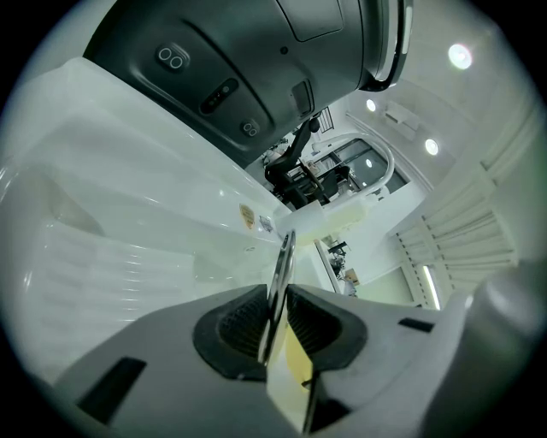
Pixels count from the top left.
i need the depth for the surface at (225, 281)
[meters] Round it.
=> Approx. 0.26 meters
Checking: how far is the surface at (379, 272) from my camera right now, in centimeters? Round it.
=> Approx. 303 centimeters
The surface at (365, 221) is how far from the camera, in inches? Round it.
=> Approx. 136 inches
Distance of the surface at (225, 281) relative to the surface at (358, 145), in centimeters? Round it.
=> Approx. 658 centimeters
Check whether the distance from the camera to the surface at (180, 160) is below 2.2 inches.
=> Nope
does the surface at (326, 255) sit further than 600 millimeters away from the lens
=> Yep
